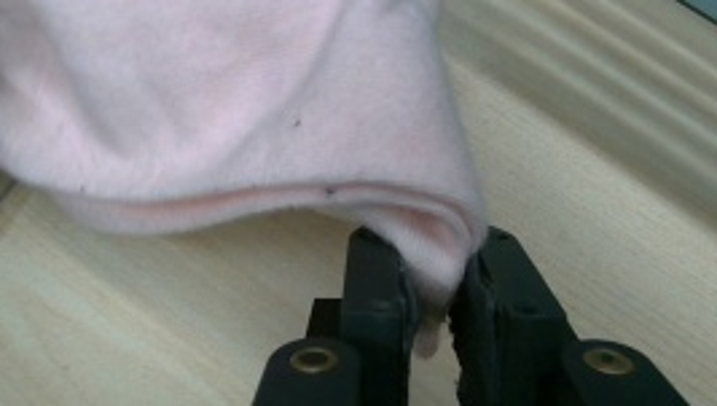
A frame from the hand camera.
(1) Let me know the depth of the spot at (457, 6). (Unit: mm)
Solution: 161 millimetres.
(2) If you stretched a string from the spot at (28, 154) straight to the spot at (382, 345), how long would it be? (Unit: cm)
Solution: 8.0 centimetres.
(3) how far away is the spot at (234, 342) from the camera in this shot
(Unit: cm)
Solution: 14.7 centimetres.
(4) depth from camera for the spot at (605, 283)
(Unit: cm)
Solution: 13.9 centimetres.
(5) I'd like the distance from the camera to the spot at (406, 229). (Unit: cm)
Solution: 9.7 centimetres.
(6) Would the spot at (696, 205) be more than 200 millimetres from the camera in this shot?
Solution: Nope.
